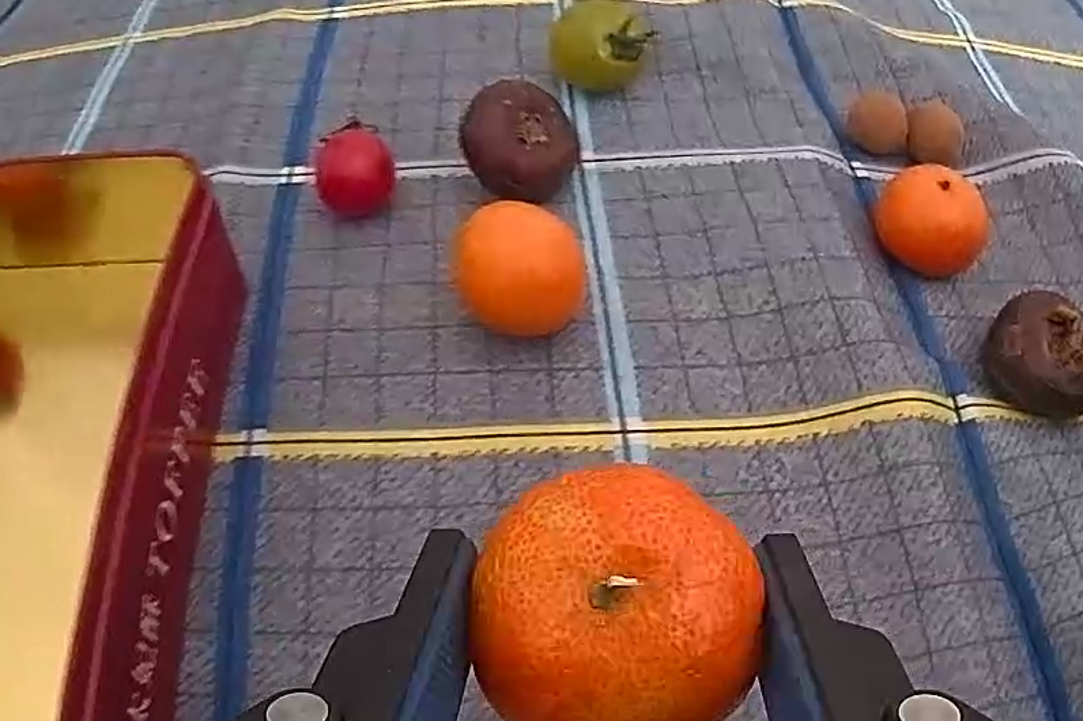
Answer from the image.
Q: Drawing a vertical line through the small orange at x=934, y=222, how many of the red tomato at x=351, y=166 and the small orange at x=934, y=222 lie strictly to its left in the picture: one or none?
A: One.
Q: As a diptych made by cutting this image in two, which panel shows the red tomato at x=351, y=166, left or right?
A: Left.
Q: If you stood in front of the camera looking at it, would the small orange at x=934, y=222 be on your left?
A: Yes.
